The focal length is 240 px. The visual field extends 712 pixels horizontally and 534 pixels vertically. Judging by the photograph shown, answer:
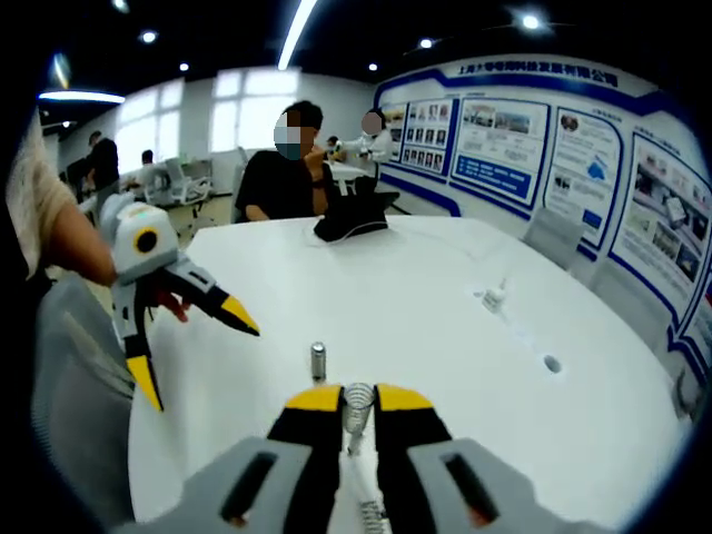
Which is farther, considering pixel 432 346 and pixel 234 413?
pixel 432 346

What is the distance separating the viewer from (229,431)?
167mm

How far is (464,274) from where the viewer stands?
19.77 inches

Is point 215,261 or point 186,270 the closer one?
point 186,270

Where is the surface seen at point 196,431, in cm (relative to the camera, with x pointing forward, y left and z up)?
(15.3, 16.5, -15.8)

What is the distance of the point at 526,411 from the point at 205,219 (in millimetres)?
3492

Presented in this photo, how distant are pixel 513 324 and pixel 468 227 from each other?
1.914ft

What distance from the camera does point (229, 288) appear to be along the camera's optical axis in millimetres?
364

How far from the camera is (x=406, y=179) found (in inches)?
131.65

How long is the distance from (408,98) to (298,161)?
10.430 feet

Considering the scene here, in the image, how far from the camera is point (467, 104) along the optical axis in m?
1.932

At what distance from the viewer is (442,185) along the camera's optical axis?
2679 millimetres

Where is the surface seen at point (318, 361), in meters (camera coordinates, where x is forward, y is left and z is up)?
(0.221, 0.041, -0.086)

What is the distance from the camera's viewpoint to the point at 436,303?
1.291 ft

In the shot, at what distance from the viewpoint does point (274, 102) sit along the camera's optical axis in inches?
127.37

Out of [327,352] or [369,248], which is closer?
[327,352]

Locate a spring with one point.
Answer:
(356,406)

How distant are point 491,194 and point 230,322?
2508 mm
